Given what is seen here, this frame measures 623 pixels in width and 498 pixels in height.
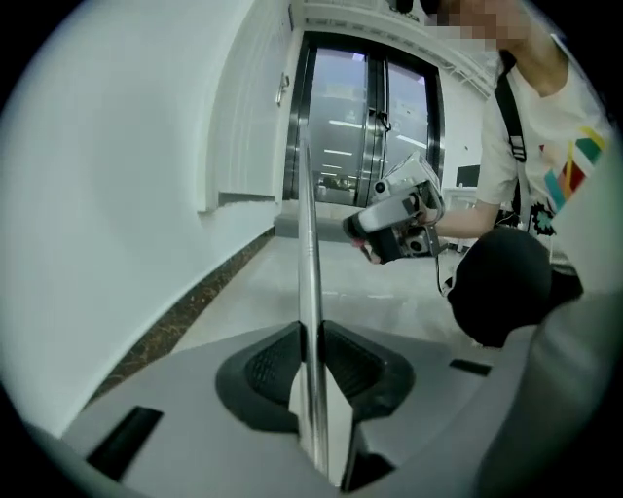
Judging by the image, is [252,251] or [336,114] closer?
[252,251]

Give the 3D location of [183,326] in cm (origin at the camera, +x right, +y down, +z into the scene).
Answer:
(-36.1, 21.8, 30.5)

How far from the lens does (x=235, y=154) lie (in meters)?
0.536

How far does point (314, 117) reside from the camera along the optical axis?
140.1cm

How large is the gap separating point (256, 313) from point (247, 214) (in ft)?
1.657

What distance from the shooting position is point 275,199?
4.236 ft

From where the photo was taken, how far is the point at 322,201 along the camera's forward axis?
1.734 m

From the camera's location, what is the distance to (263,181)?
0.935 meters

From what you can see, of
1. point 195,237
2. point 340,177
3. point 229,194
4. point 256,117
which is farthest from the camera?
point 340,177

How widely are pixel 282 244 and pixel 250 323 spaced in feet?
2.525

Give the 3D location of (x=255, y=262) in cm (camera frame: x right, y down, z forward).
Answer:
(-32.5, 7.6, 81.3)

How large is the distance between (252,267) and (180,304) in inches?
17.72

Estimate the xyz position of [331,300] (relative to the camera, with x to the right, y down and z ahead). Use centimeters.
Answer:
(8.2, 21.4, 59.1)

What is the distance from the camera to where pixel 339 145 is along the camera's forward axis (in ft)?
4.937

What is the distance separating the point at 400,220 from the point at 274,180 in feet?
4.255

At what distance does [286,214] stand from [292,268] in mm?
841

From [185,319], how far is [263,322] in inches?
9.45

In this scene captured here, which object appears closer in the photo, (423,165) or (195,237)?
(423,165)

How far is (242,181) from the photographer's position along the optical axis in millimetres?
643

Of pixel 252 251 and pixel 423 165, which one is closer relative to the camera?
pixel 423 165

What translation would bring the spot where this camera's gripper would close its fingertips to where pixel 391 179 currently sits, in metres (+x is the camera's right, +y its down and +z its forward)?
(0.116, -0.162, 0.089)

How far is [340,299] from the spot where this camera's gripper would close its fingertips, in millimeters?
533

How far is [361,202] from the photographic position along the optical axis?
1.708 meters

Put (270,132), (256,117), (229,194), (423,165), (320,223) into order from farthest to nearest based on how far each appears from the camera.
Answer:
1. (320,223)
2. (270,132)
3. (256,117)
4. (229,194)
5. (423,165)

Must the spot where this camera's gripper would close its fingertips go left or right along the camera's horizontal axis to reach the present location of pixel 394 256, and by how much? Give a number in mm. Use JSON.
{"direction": "right", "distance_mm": 119}

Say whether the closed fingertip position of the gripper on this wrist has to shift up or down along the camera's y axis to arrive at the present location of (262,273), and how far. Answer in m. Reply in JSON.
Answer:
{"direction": "down", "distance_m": 0.073}

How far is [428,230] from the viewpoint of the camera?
172 mm
